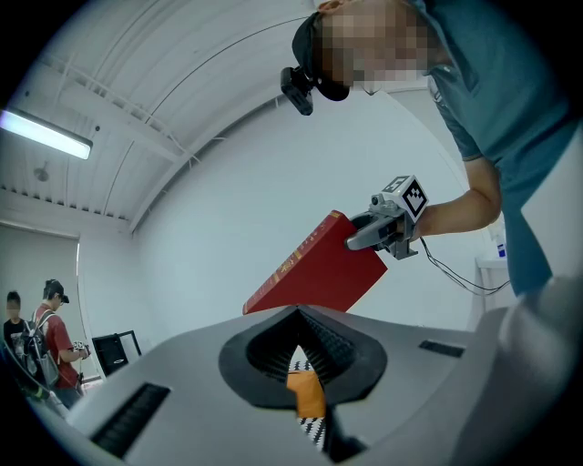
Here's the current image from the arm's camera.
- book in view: yes
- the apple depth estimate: not in frame
